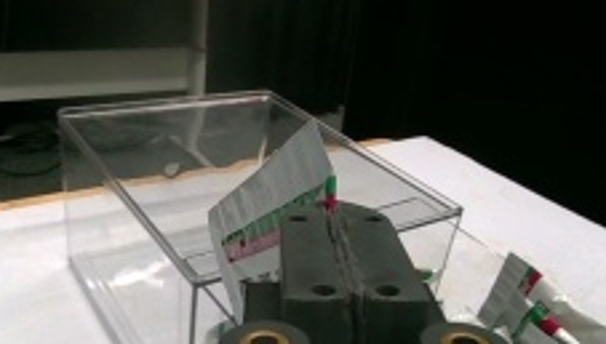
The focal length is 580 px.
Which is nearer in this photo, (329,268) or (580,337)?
(329,268)

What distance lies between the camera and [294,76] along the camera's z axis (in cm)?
252.0

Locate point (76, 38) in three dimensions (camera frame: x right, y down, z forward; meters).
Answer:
(-0.722, -0.422, 1.841)

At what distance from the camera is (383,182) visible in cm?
34.6

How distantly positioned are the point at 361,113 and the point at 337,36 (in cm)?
94.0

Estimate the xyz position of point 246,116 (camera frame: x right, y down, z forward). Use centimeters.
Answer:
(-4.1, -4.0, 42.3)

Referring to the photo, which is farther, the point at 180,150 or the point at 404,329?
the point at 180,150

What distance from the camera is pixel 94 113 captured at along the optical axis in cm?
34.9

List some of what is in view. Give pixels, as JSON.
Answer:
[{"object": "white sachet", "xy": [273, 190]}]

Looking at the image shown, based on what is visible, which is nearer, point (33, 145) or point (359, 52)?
point (359, 52)

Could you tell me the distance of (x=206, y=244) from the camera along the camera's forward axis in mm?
433

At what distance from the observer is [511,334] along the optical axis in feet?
0.845

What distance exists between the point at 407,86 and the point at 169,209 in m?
1.268

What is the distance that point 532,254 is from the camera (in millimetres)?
500

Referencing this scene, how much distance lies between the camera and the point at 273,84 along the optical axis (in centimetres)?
248.5

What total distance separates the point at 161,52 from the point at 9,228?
5.398ft

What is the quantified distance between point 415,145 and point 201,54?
4.793ft

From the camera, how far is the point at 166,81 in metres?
2.023
